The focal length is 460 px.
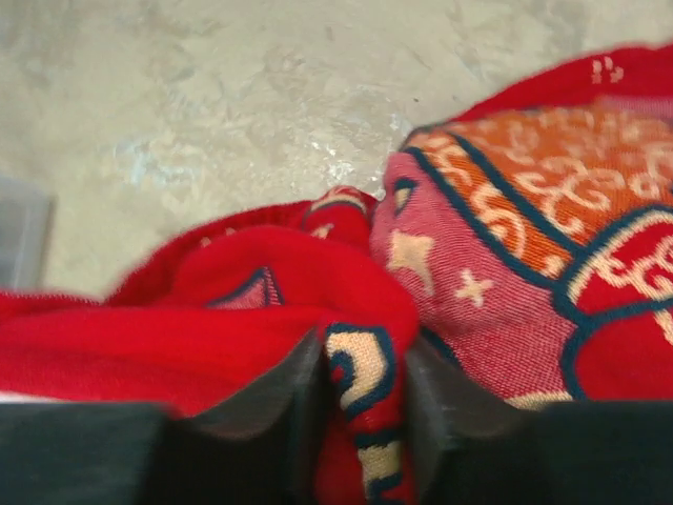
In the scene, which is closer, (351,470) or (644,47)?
(351,470)

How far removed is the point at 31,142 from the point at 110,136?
60 millimetres

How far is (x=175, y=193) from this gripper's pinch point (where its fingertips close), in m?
0.223

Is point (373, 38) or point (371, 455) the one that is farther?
point (373, 38)

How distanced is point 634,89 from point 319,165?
0.702ft

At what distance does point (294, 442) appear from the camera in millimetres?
80

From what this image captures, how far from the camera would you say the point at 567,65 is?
11.91 inches

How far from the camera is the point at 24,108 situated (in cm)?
35.3

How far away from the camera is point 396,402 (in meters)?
0.115

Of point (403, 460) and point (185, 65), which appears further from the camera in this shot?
point (185, 65)

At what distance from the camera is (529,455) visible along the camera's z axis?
1.50 inches

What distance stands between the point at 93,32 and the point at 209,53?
0.315 ft

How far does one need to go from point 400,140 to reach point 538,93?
98mm

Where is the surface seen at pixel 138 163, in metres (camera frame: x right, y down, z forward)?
(-0.139, -0.062, 0.331)

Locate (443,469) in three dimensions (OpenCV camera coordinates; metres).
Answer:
(0.015, 0.030, 0.061)

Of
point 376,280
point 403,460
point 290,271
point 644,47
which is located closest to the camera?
point 403,460

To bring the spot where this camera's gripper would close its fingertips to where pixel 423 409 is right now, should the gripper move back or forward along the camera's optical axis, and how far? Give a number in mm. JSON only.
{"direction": "back", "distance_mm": 62}

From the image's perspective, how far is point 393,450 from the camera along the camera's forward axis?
11.5cm

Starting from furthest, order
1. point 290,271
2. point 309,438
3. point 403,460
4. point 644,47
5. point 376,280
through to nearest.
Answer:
point 644,47 > point 290,271 > point 376,280 > point 403,460 > point 309,438

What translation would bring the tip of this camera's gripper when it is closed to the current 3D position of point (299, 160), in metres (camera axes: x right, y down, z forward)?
(-0.034, -0.091, 0.169)

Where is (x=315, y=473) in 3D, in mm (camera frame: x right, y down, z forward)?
(-5, 52, 106)

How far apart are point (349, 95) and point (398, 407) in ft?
0.842

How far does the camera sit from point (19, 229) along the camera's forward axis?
31.2 centimetres

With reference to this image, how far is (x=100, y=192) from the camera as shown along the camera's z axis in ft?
1.083

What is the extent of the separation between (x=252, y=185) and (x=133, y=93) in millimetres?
120

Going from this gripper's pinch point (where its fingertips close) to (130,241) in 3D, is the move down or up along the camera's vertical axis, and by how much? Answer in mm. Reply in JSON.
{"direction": "up", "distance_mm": 36}

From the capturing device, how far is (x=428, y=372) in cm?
10.1
